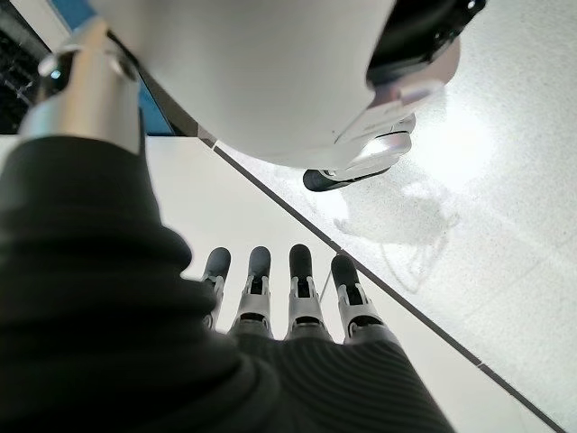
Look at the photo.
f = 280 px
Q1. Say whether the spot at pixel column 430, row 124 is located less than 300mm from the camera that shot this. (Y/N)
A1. N.

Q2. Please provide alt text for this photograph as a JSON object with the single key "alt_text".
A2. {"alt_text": "Wrist-camera view of a robotic hand with dark fingertips, beneath a white rounded casing and beside a pale speckled floor."}

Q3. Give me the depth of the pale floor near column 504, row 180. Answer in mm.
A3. Roughly 501mm.

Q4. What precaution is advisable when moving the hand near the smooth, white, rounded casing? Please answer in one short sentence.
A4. Move slowly and keep the fingers clear of the casing to avoid a collision or scratches.

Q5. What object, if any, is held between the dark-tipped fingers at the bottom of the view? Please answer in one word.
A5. Nothing

